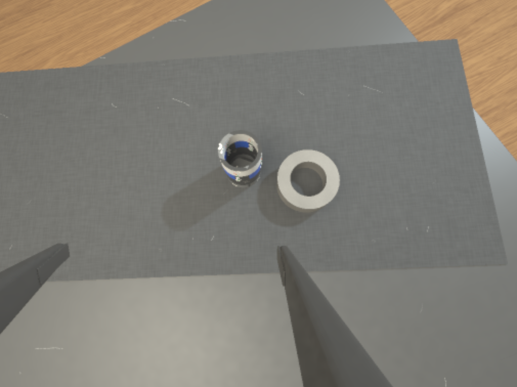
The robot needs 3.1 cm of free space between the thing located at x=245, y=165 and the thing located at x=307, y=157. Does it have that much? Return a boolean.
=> false
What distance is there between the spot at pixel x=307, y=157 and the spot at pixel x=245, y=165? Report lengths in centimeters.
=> 5.9
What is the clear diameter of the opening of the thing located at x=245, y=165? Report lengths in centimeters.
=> 2.8
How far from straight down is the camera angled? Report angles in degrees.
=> 12
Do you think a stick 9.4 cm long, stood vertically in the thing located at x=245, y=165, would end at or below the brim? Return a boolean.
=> false
